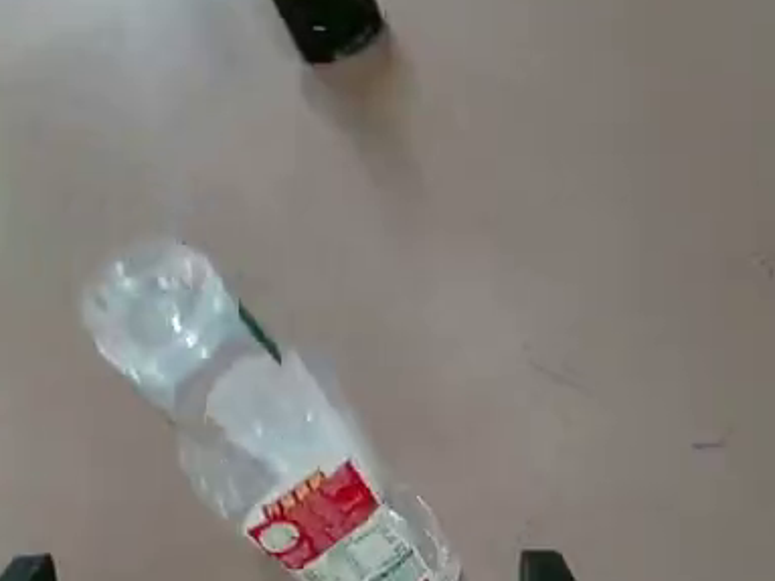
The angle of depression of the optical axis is 41 deg.
